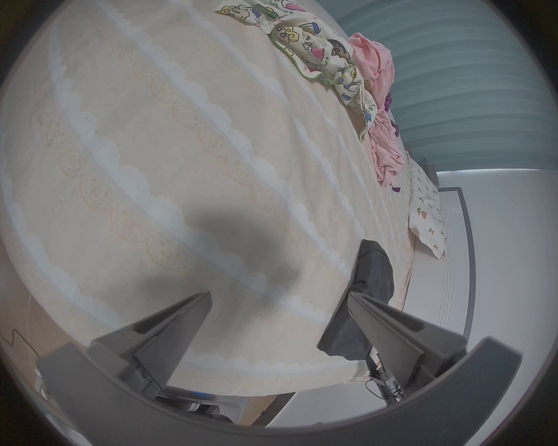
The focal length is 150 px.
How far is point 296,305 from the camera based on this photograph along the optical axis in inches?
5.84

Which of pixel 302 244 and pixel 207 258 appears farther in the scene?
pixel 302 244

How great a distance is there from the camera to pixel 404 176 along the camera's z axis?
0.67 meters

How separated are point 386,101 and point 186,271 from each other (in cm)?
51.3

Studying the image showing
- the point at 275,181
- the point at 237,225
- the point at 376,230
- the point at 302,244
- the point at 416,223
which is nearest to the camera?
the point at 237,225

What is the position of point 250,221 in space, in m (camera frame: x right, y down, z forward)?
(-0.022, -0.001, 0.117)

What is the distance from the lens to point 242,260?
0.368 ft

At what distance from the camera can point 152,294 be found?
71 mm

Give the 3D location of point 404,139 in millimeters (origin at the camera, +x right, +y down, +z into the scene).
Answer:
(1220, -815, 1074)

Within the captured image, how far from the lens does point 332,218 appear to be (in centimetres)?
19.2

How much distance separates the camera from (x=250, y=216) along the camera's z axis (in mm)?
117

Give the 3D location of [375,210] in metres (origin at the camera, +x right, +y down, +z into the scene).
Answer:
(0.216, -0.027, 0.301)

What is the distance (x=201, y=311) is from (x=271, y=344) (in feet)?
0.31

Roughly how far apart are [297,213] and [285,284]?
70 millimetres

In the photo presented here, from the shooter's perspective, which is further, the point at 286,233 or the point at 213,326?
the point at 286,233

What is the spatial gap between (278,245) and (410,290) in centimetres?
103.0

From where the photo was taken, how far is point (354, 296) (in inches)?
3.36

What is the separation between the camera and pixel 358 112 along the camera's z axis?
244mm

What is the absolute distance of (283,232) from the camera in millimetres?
138

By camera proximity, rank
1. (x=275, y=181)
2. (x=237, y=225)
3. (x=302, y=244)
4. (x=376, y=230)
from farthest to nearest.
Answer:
(x=376, y=230), (x=302, y=244), (x=275, y=181), (x=237, y=225)

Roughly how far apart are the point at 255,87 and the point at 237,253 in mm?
156

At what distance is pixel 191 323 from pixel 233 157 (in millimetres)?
113

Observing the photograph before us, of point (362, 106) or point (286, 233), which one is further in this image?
point (362, 106)
